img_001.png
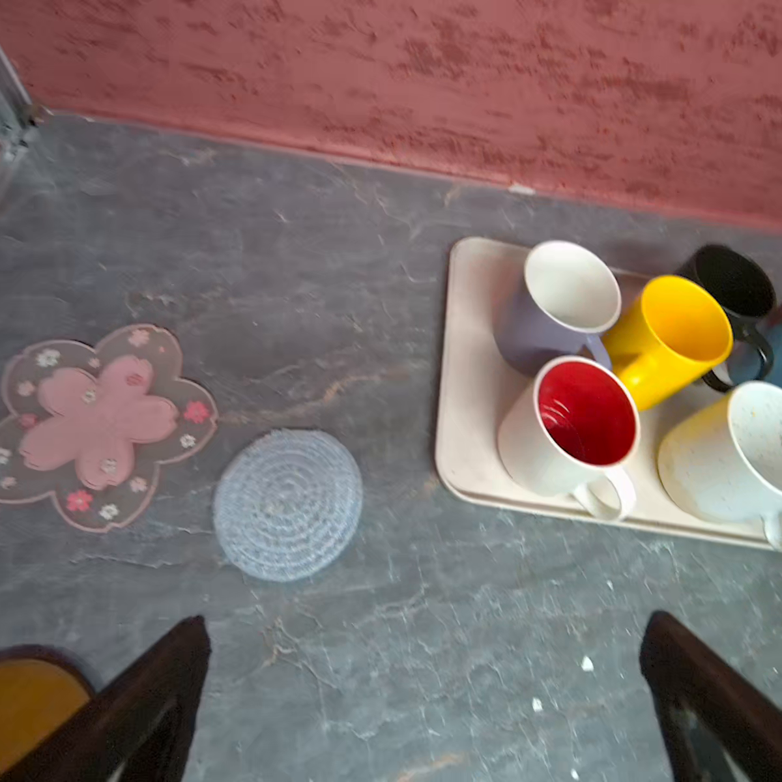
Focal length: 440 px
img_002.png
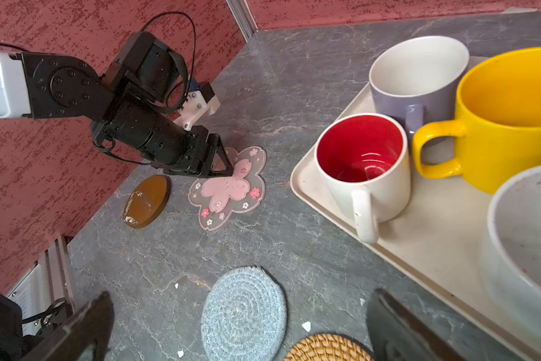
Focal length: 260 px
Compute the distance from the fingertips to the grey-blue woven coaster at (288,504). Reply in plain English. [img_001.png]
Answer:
It measures 10.2 inches.
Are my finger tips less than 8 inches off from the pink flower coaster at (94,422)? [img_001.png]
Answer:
no
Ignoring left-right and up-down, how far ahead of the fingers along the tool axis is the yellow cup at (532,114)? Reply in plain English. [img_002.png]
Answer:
6.3 inches ahead.
